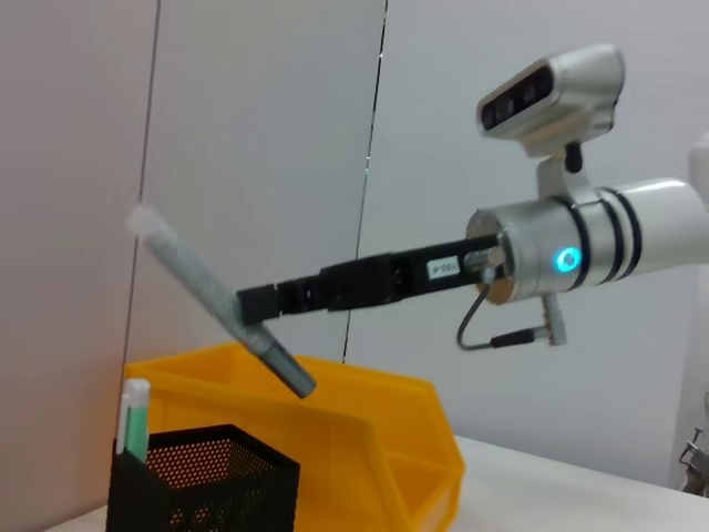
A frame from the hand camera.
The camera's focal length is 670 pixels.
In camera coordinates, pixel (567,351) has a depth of 80.3 centimeters.
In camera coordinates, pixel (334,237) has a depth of 81.5 centimeters.
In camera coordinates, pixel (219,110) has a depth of 58.3 centimeters.
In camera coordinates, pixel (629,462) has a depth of 78.6 centimeters.
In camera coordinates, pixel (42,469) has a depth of 46.6 centimeters.
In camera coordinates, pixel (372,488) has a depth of 40.4 centimeters.
